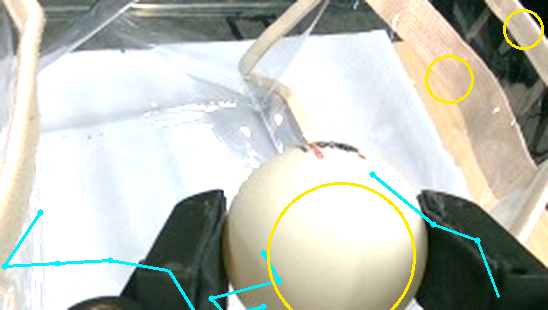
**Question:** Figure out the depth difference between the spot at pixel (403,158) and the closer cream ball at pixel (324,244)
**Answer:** 343mm

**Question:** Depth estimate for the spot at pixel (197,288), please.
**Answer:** 69mm

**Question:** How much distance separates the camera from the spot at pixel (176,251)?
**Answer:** 75mm

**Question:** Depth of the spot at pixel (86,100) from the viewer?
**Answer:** 353mm

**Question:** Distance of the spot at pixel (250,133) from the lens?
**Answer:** 382mm

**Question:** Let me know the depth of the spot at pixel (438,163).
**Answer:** 422mm

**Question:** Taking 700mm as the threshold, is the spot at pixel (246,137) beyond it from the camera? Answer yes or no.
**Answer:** no

